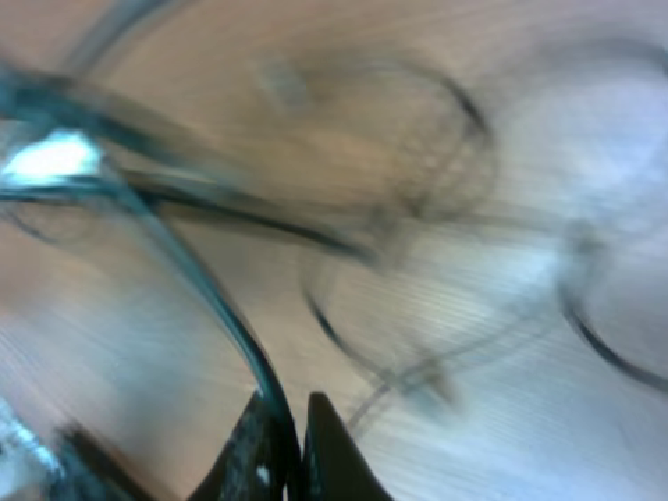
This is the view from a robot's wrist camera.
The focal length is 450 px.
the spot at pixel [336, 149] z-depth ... 12.3 inches.
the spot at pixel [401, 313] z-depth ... 11.4 inches.
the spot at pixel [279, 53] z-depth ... 13.2 inches.
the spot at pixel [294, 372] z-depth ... 13.3 inches.
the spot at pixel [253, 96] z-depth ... 13.8 inches.
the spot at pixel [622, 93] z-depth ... 8.8 inches.
